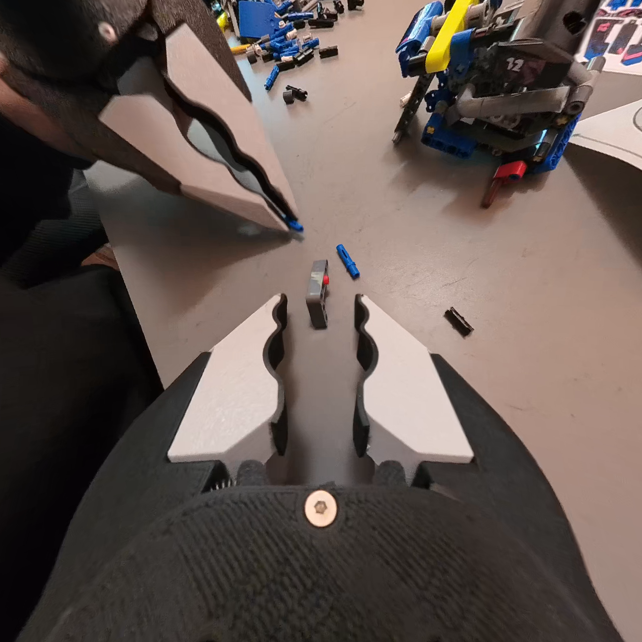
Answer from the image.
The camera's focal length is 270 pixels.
Operator: Between the held blue pin at 295,226 and the grey beam at 317,295, what's closest to the camera?
Robot: grey beam
Operator: What's the camera depth reading for the desk at 486,347? Use inches.
Robot: 5.3
Operator: What depth does the camera see the loose blue pin at 348,261 at? Use inches.
Robot: 6.4
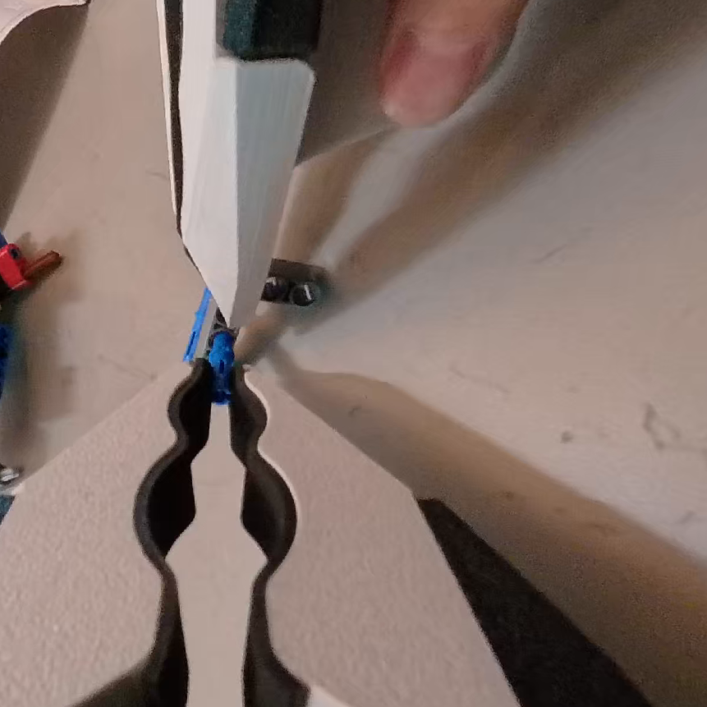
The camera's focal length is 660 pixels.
Operator: Between the surface at 20,268 and the surface at 438,169, what's closest to the camera?
Robot: surface at 438,169
Operator: What's the camera depth reading for the surface at 470,198? Use inches.
Robot: 5.9
Operator: What depth does the camera see the surface at 9,413 at? Use inches.
Robot: 8.8
